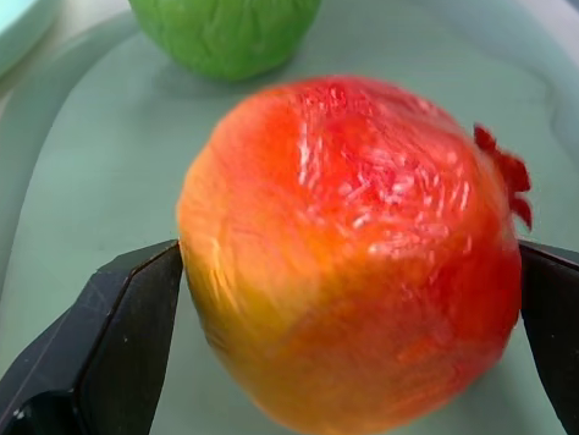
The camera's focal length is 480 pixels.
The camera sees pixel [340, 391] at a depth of 78 mm.
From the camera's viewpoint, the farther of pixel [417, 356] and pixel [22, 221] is pixel [22, 221].
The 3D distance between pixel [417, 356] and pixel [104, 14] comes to 205 mm.
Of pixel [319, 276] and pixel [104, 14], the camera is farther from pixel [104, 14].
